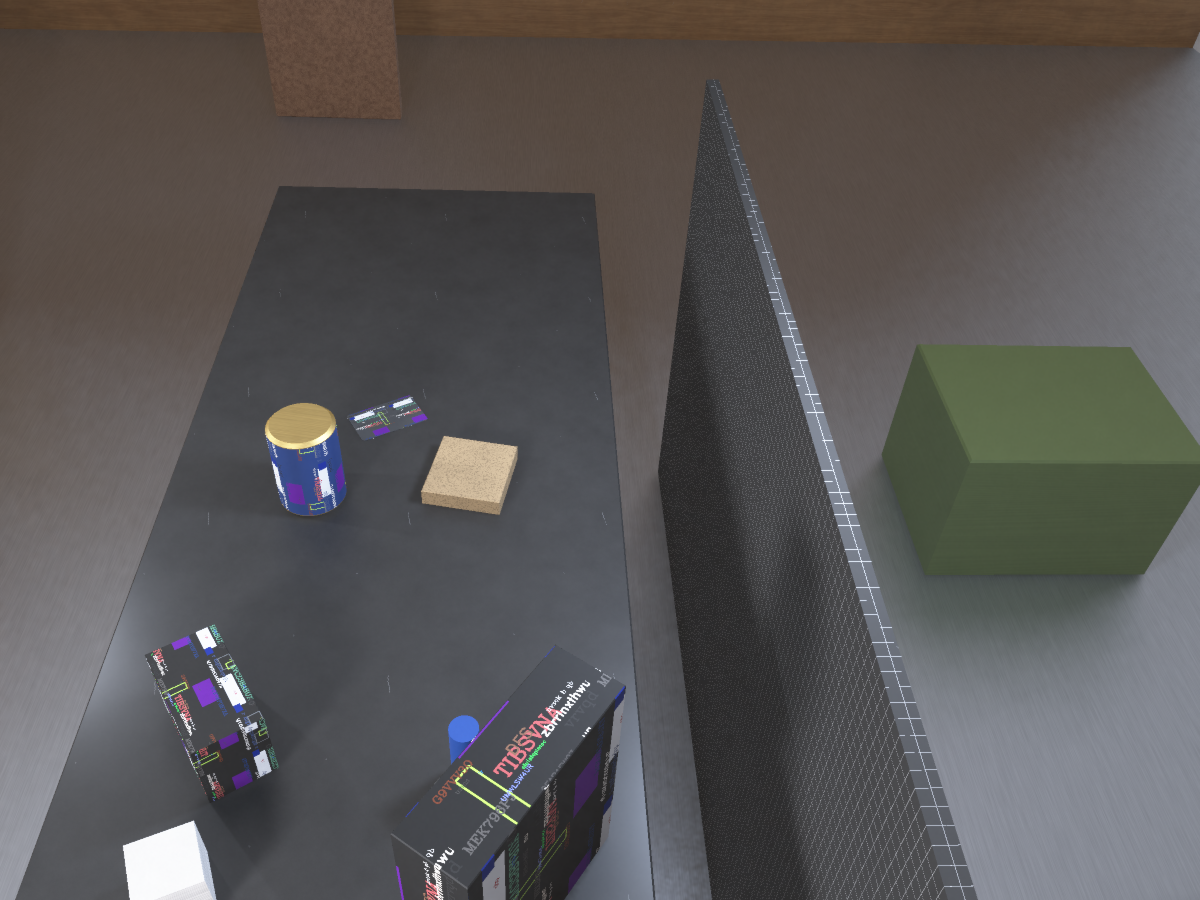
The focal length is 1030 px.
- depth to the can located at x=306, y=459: 109.7cm
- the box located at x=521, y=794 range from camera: 67.8cm
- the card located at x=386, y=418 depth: 128.5cm
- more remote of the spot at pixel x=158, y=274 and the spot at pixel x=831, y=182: The spot at pixel x=831, y=182
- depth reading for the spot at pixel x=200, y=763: 86.2cm
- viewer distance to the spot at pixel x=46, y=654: 178.1cm
